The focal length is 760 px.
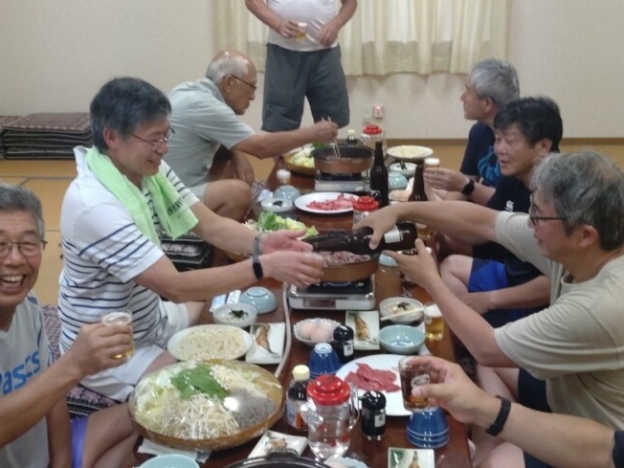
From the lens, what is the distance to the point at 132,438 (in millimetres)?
1735

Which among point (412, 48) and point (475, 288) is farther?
point (412, 48)

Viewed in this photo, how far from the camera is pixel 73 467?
75.2 inches

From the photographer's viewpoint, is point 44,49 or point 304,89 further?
point 44,49

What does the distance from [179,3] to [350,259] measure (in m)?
4.34

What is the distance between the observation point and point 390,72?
585 centimetres

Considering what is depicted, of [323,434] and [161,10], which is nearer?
[323,434]

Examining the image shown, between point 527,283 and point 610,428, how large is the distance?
793mm

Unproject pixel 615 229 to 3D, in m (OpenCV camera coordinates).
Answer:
(0.73, -0.01, 1.82)

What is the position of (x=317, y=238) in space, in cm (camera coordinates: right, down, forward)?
(2, 1, 221)

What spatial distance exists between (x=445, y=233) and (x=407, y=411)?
1177mm

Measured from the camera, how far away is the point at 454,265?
3.10 m

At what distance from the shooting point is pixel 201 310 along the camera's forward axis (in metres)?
2.35

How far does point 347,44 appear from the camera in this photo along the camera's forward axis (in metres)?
5.73

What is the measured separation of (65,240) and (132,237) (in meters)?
0.21

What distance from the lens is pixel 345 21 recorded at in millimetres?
4536

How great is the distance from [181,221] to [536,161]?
126 centimetres

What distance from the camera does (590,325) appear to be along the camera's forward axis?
1.78 m

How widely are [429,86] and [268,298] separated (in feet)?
13.3

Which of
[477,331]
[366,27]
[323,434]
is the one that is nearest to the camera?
[323,434]

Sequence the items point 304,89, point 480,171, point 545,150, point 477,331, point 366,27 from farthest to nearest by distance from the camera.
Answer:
point 366,27 → point 304,89 → point 480,171 → point 545,150 → point 477,331

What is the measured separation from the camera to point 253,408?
1.65 metres

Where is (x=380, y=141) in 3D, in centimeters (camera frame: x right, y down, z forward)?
(29, -39, 321)
